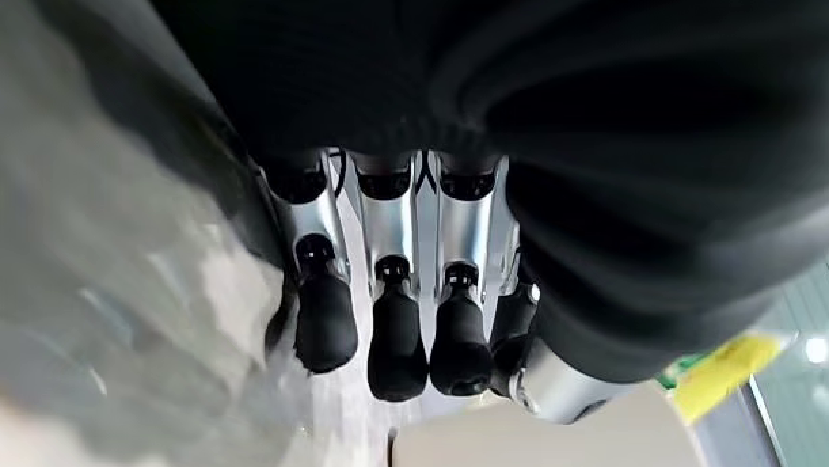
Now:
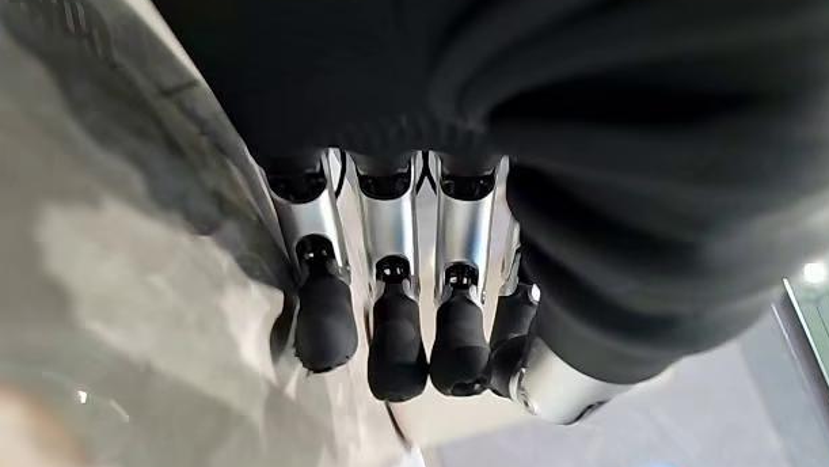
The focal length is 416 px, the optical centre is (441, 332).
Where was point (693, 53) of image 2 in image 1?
on the gripper
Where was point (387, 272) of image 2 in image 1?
on the gripper
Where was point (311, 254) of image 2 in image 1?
on the gripper
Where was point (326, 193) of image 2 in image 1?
on the gripper
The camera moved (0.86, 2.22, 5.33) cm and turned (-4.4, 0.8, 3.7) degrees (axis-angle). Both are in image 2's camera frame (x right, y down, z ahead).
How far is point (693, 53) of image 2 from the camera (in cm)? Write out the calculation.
Same point in image 1: it moves with the camera, so can't triangulate
Depth ≈ 4.1 cm
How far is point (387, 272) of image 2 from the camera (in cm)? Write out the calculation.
Same point in image 1: it moves with the camera, so can't triangulate
Depth ≈ 13.6 cm
